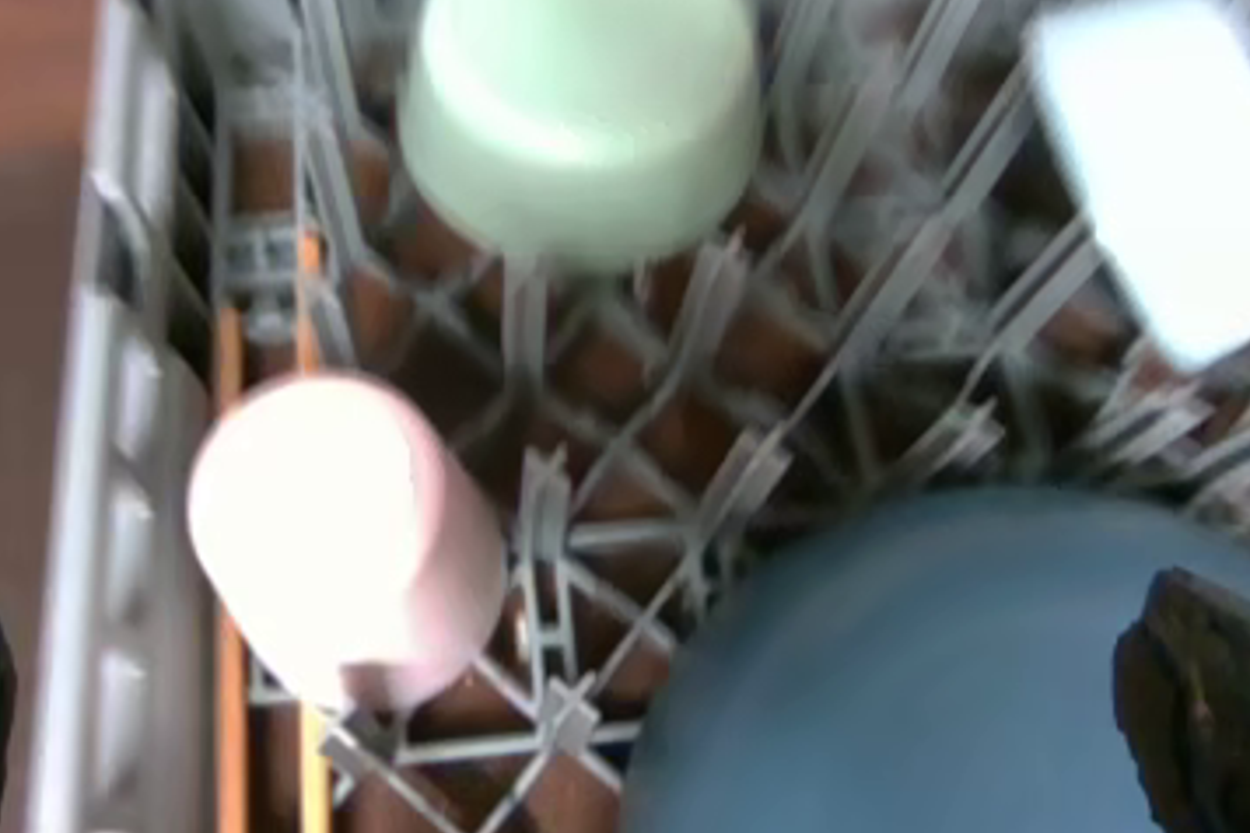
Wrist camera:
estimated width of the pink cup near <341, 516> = 5.9 centimeters
